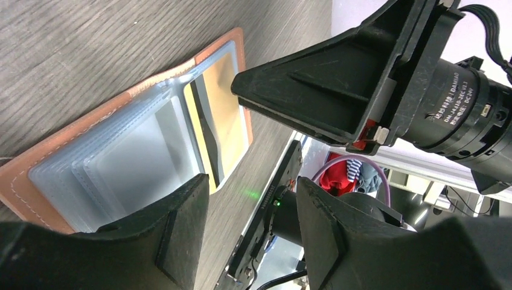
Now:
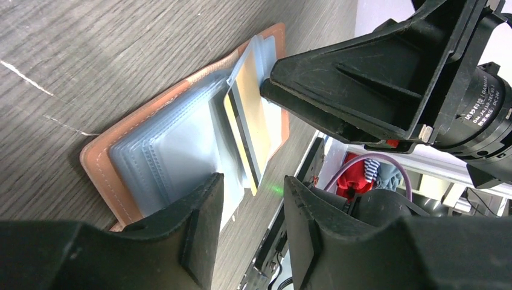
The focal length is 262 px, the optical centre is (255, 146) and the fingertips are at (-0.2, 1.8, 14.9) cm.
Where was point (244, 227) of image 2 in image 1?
[212, 236]
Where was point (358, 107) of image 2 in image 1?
[310, 112]
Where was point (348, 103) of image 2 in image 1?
[300, 109]
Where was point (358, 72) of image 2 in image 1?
[312, 79]
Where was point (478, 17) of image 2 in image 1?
[428, 18]
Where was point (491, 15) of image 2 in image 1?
[447, 12]
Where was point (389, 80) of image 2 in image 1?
[345, 84]
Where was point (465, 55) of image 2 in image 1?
[422, 55]
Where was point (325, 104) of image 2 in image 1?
[279, 112]
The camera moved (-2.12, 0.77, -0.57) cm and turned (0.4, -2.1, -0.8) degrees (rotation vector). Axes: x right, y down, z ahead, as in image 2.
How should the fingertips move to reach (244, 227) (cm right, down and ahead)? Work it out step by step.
Match in image 1: (212, 236)
Lens distortion: small
Without the rotation = (212, 236) rotated by (-0.4, 2.1, 0.8) degrees = (220, 237)
Disparity in x = 220 − 244 = -24 px
Pixels from centre = 220 − 255 = -35 px
Depth = (focal length × move right − pixels from centre × move ahead) / disparity = (262 × (-2.12) − (-35) × (-0.57)) / (-24) = (-555.44 − 19.95) / (-24) = -575.39 / (-24) = 24.0 cm
Right of the camera = (x − centre x) × depth / focal length = (244 − 255) × 24.0 / 262 = -1.0 cm
Down from the camera = (y − centre y) × depth / focal length = (227 − 146) × 24.0 / 262 = 7.4 cm
Offset = (right, down, depth) − fingertips = (-1.0, 7.4, 24.0) − (-0.2, 1.8, 14.9) = (-0.8, 5.6, 9.1) cm
If I closed now, would that point be between the fingertips? no
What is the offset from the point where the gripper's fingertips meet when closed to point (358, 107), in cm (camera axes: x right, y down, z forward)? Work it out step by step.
Match in image 1: (310, 112)
Lens distortion: small
Without the rotation = (310, 112) rotated by (-0.4, 2.1, 0.8) degrees = (321, 114)
Disparity in x = 321 − 358 = -37 px
Pixels from centre = 321 − 255 = 66 px
Depth = (focal length × move right − pixels from centre × move ahead) / disparity = (262 × (-2.12) − 66 × (-0.57)) / (-37) = (-555.44 − (-37.62)) / (-37) = -517.82 / (-37) = 14.0 cm
Right of the camera = (x − centre x) × depth / focal length = (358 − 255) × 14.0 / 262 = 5.5 cm
Down from the camera = (y − centre y) × depth / focal length = (107 − 146) × 14.0 / 262 = -2.1 cm
Offset = (right, down, depth) − fingertips = (5.5, -2.1, 14.0) − (-0.2, 1.8, 14.9) = (5.7, -3.9, -0.9) cm
If I closed now, would that point be between the fingertips? no
